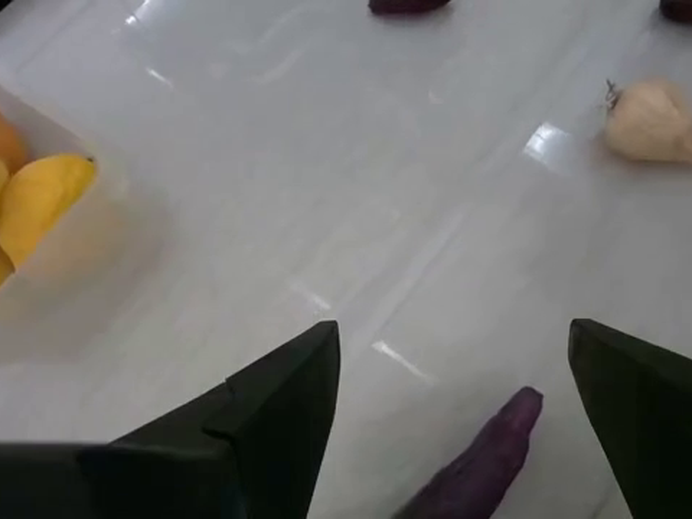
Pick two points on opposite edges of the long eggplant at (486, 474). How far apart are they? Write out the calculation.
Real size: about 2.5 cm
Edges: (464, 451), (505, 493)
Size in the image = sqrt((505 - 464)^2 + (493 - 451)^2) = 59 px
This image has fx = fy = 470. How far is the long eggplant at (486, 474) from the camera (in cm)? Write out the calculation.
Depth = focal length * real size / size in the image = 470 * 2.5 / 59 = 19.9 cm
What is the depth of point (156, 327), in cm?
26.5
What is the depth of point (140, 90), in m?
0.314
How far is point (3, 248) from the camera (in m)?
0.244
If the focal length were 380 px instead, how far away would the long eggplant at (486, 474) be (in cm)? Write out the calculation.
Depth = focal length * real size / size in the image = 380 * 2.5 / 59 = 16.1 cm
